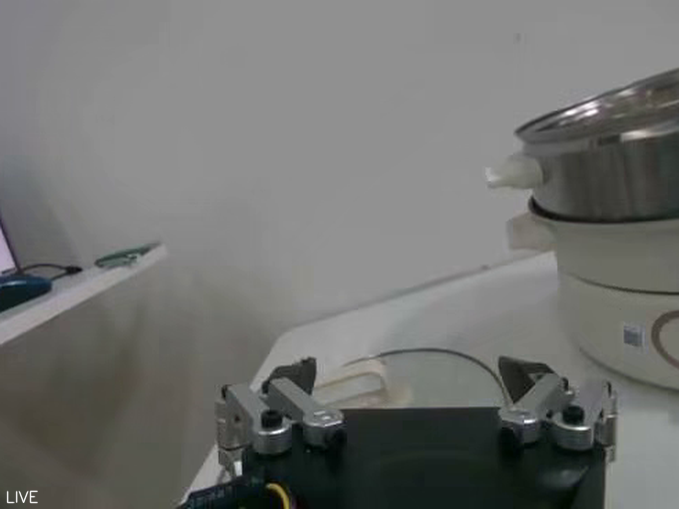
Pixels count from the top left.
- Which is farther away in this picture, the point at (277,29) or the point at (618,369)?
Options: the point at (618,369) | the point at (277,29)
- the point at (277,29)
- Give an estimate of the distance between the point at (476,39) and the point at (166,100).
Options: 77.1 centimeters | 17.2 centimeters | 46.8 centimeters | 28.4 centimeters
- 46.8 centimeters
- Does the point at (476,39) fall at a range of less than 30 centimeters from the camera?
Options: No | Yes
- No
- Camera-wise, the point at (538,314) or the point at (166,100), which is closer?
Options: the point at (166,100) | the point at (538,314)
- the point at (538,314)
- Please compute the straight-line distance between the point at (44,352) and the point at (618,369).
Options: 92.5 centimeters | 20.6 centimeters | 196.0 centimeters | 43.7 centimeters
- 92.5 centimeters
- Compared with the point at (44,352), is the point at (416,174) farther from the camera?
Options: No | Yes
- No
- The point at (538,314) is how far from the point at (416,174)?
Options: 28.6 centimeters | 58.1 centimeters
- 28.6 centimeters
